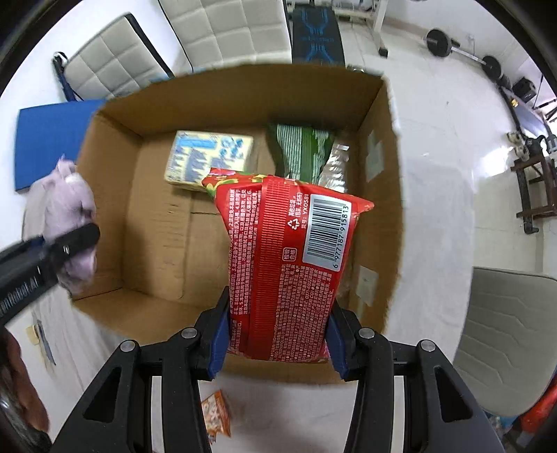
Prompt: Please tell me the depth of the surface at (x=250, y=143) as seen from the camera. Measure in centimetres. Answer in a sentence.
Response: The scene depth at the surface at (x=250, y=143) is 19.9 centimeters.

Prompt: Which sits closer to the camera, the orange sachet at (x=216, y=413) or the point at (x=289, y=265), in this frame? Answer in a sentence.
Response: When the orange sachet at (x=216, y=413) and the point at (x=289, y=265) are compared by distance to the camera, the closer is the point at (x=289, y=265).

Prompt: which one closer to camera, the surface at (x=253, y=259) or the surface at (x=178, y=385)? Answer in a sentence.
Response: In the depth comparison of the surface at (x=253, y=259) and the surface at (x=178, y=385), the closer one is the surface at (x=178, y=385).

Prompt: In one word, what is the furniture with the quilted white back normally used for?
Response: Sitting

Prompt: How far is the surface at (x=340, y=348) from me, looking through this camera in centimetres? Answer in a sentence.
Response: The distance from the camera to the surface at (x=340, y=348) is 7.1 centimeters.

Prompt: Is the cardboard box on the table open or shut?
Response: The cardboard box is open at the top.

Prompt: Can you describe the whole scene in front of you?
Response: Black gripper fingers are holding a shiny red packet with a white barcode label above an open cardboard box on a pale, glossy table. Inside the box are a few items, including a small yellow and blue box and something green, while another gripper on the left holds a crumpled whitish-purple item. Chairs and a tiled floor can be seen around the table.

